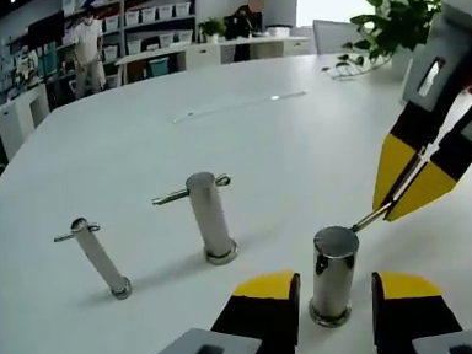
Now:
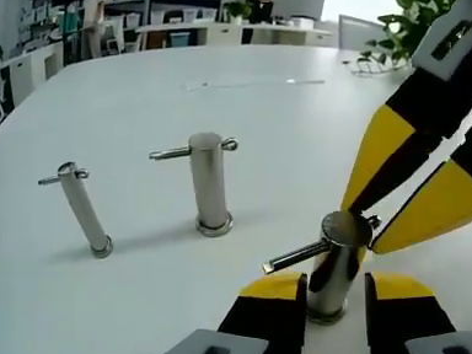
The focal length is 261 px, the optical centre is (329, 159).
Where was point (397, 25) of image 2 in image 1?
[371, 24]
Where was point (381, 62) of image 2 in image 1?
[359, 63]
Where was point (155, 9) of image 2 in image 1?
[131, 38]
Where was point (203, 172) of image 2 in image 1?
[203, 208]
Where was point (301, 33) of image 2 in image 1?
[278, 43]
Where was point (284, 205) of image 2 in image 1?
[283, 225]
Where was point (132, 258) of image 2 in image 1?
[151, 295]
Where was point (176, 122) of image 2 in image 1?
[169, 157]
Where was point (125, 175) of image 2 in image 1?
[131, 216]
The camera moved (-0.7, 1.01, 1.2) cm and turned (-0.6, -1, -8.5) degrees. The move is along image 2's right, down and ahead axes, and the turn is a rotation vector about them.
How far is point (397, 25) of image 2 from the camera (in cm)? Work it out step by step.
Match in image 1: (371, 24)
Lens distortion: too large to triangulate
Depth by eye ≈ 70.1 cm
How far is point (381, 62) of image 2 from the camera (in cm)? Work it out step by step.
Match in image 1: (359, 63)
Lens distortion: too large to triangulate
Depth by eye ≈ 65.6 cm
